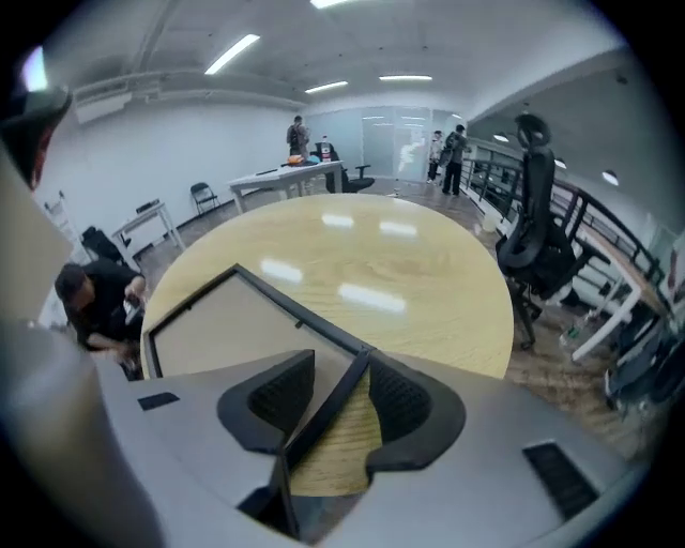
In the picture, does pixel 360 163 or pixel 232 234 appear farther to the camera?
pixel 360 163

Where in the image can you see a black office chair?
[530,225]

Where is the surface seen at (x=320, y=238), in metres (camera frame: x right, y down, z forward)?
(-0.033, -0.060, 0.278)

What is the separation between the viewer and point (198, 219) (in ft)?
9.843

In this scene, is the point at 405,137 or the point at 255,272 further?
the point at 405,137

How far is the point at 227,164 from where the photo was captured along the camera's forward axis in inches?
127.37

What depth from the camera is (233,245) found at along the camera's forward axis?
0.281 meters

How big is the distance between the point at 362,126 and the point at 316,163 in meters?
4.925

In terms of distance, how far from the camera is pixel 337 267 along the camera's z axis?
21.4 centimetres

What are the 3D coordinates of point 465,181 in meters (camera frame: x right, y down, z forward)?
(4.129, -2.997, 4.112)

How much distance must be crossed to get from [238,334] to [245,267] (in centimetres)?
11.6

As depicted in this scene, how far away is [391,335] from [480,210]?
13.014ft

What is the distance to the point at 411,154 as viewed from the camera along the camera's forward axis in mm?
4176

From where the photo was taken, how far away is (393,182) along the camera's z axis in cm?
430.9

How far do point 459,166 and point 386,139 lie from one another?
258.2 centimetres

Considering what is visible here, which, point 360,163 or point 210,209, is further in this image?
point 360,163

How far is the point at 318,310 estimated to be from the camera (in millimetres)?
159

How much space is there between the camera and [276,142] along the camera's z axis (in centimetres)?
417.5
